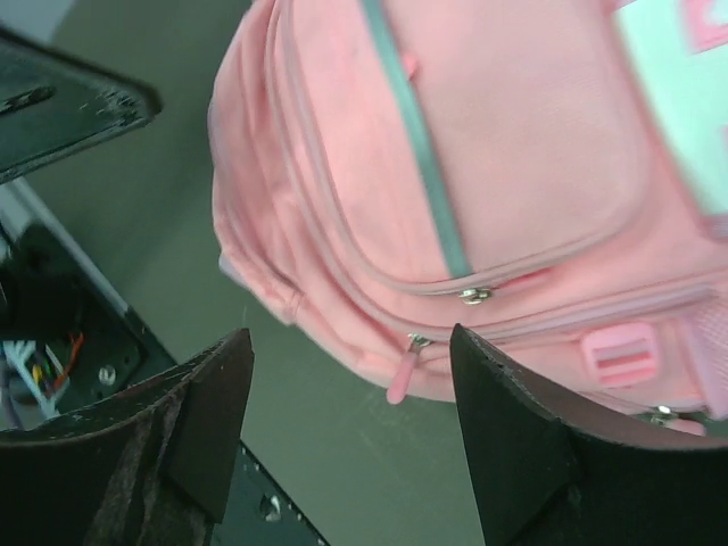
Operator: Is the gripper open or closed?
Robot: The gripper is open.
Operator: depth from camera for the bag seen at column 501, row 148
Robot: 215 mm
Operator: What is the depth value of the spot at pixel column 48, row 367?
Robot: 409 mm
Operator: Can you tell how far the spot at pixel column 449, row 290 is from the camera?
Robot: 219 mm
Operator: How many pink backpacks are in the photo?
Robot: There is one pink backpack.
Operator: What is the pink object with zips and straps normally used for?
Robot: Carrying belongings
